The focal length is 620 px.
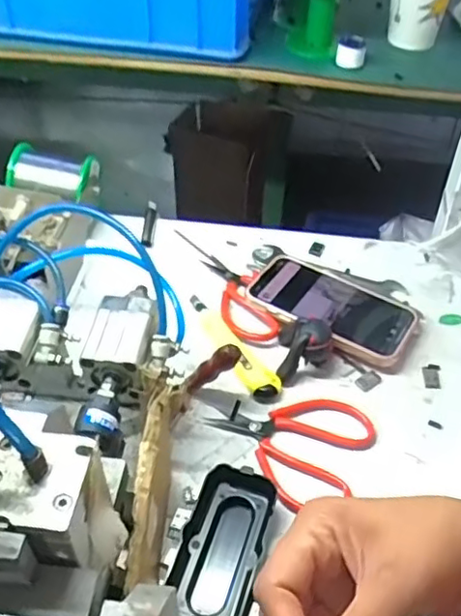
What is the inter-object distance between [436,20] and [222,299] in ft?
1.200

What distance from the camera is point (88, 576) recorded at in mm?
244

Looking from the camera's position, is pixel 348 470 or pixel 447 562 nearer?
pixel 447 562

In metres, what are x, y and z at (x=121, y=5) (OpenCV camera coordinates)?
(-0.102, -0.284, 0.614)

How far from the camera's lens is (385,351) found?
1.701ft

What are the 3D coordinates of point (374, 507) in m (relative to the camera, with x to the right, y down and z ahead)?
(0.063, 0.087, 0.262)

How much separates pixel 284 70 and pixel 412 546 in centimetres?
49.1

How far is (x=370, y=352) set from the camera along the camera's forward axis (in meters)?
0.521

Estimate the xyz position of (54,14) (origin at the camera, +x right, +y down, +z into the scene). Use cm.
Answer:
(-16.9, -28.2, 63.3)

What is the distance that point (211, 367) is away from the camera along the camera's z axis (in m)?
0.476

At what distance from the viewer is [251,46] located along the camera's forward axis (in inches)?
24.60

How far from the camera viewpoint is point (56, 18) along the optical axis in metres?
0.635

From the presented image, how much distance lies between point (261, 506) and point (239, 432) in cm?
7.0

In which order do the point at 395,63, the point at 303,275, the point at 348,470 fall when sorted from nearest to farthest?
1. the point at 348,470
2. the point at 303,275
3. the point at 395,63

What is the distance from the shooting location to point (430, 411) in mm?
498

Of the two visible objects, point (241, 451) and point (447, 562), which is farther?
point (241, 451)

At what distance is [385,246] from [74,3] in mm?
385

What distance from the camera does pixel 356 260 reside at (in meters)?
0.634

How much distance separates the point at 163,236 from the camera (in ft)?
2.155

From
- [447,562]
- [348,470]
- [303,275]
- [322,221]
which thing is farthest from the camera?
[322,221]

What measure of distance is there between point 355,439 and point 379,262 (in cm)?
22.8

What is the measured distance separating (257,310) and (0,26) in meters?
0.384

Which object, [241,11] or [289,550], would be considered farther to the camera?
[241,11]
